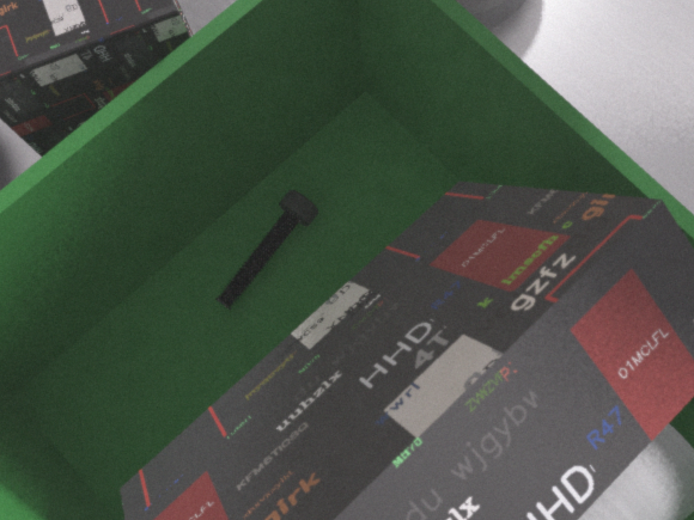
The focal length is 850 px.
In this picture, how far from the camera is the spot at pixel (292, 0)?
=> approx. 40.4 cm
depth from camera for the spot at pixel (142, 54)
=> approx. 39.7 cm
Using depth, how far is the bolt at (269, 244) from the spot at pixel (8, 121)?
=> approx. 16.4 cm
Does the spot at pixel (332, 78) appear closer to the camera than the spot at pixel (194, 14) in this picture? (Y/N)
=> Y
Depth of the bolt at (269, 244) from the viewer?
=> approx. 51.5 cm
If I'm looking through this camera, how far away is the spot at pixel (10, 393)?
=> approx. 51.0 cm
